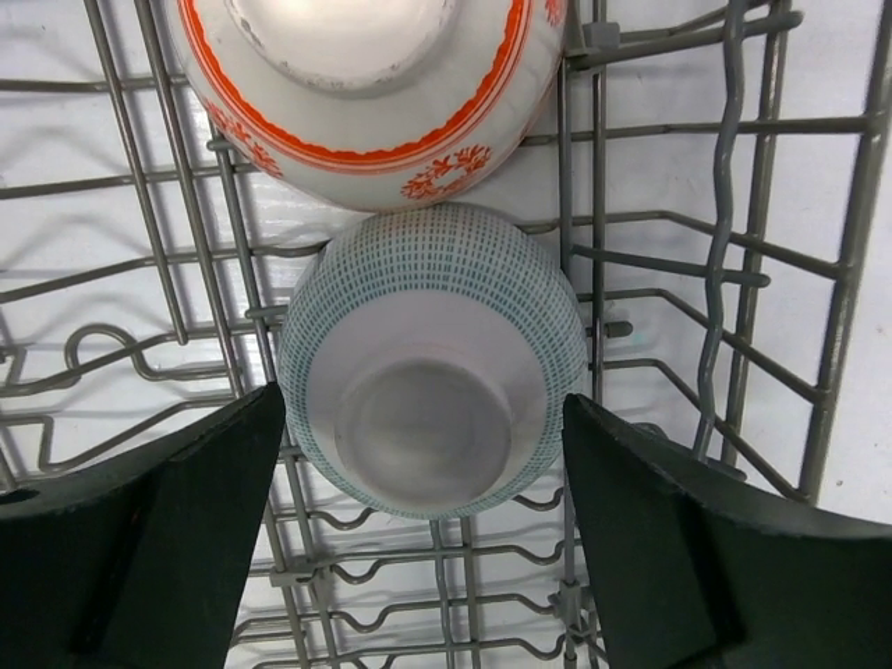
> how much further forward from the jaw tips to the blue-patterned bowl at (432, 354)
Roughly 8 mm ahead of the tips.
